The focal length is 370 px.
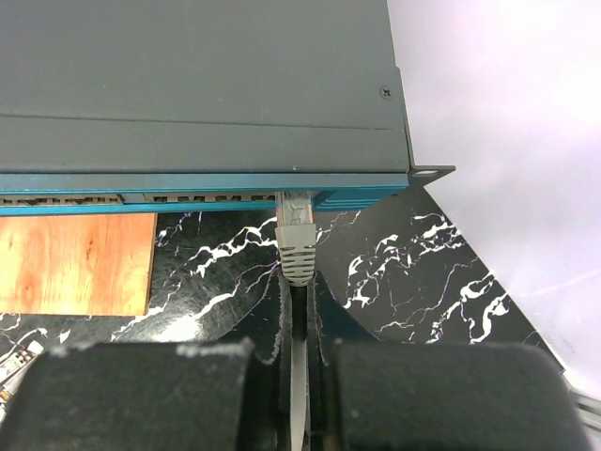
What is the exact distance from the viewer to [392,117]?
120 millimetres

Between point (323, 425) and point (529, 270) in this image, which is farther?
point (529, 270)

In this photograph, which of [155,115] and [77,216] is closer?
[155,115]

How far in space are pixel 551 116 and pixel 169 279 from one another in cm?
37.5

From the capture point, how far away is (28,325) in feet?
1.176

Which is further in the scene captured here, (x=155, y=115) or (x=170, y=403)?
(x=155, y=115)

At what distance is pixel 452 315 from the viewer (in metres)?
0.446

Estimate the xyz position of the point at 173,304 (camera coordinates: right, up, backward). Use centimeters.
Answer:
(-13.8, -8.0, -38.7)

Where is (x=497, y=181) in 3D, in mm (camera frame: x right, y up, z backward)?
(191, 47, -362)

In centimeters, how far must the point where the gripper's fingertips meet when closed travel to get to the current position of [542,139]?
25.6

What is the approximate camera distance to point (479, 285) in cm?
45.9

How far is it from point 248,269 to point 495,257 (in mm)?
293

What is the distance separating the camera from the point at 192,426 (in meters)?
0.029

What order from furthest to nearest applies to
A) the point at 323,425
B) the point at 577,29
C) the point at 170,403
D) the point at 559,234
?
the point at 559,234
the point at 577,29
the point at 323,425
the point at 170,403

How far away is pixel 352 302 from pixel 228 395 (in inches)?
15.93

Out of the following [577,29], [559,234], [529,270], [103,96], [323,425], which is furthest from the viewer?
[529,270]

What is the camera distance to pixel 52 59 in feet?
0.331

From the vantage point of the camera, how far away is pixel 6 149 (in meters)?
0.094

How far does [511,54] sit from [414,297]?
0.894 ft

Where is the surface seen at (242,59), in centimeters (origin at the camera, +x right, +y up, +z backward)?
(-1.9, 5.3, -11.4)

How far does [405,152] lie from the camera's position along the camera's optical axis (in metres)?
0.119

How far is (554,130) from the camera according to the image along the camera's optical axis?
10.93 inches

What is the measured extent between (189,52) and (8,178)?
61 millimetres

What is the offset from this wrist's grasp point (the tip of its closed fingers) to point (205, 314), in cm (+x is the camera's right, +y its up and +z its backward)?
(-10.4, -7.1, -24.3)

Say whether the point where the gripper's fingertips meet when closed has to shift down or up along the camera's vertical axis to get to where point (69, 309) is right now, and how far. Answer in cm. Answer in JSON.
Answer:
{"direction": "down", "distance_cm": 5.9}

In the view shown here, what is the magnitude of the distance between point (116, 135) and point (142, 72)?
2.1cm

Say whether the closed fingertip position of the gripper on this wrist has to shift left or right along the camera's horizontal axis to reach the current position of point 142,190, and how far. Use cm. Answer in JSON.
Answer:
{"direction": "left", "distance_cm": 4.4}
